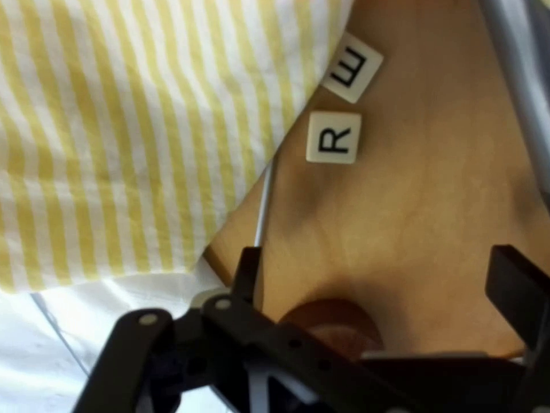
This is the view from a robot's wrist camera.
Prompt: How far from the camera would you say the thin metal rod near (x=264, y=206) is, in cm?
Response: 16.9

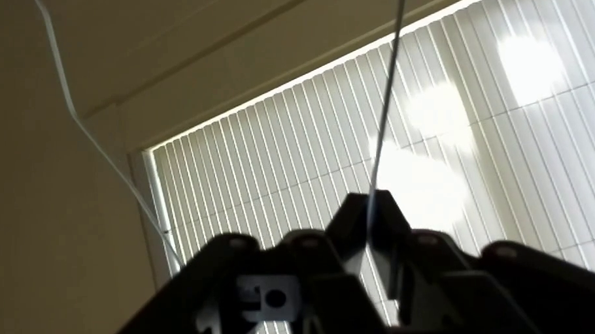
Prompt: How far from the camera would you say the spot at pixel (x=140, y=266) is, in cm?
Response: 102.3

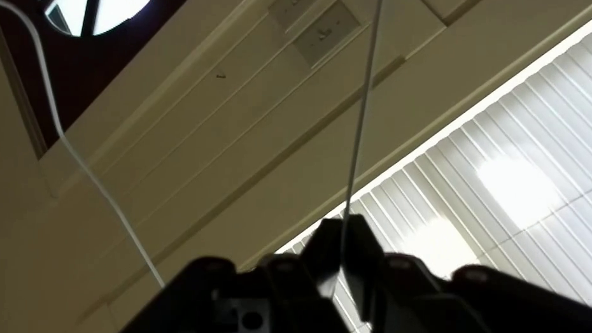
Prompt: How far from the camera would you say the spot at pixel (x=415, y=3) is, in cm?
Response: 80.5

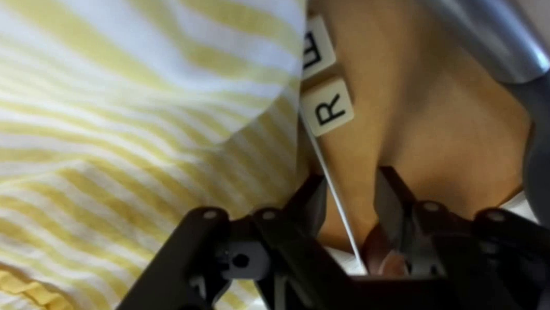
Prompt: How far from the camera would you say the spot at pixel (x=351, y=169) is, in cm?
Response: 16.7

